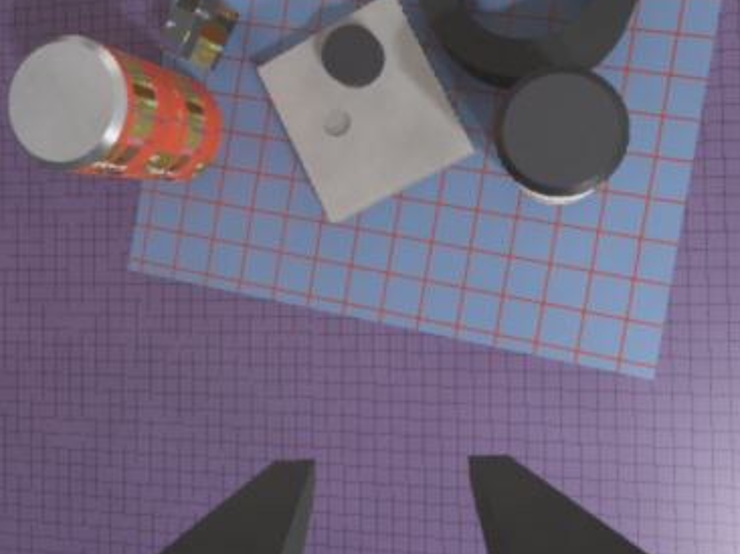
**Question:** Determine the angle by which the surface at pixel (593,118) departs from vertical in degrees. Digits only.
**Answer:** 90

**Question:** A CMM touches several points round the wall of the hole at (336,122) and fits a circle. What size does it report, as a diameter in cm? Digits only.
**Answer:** 1.6

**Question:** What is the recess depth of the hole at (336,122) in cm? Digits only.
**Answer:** 0.4

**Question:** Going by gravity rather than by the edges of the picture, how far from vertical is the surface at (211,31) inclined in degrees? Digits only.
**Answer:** 0

